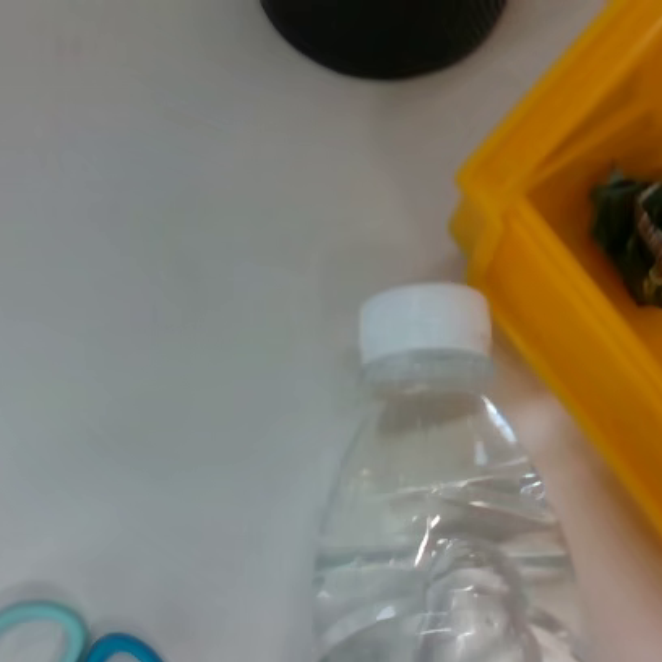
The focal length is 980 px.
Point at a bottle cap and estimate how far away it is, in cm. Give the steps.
Position in the image: (419, 317)
Opposite edges: (361, 326), (489, 317)
Span in the image = √((489 - 361)² + (326 - 317)²) = 128 px
Real span ≈ 3.2 cm
Distance = focal length × real span / span in the image = 980 × 3.2 / 128 = 24.5 cm
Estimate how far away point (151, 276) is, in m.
0.277
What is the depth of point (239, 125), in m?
0.290
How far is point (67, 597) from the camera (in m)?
0.253
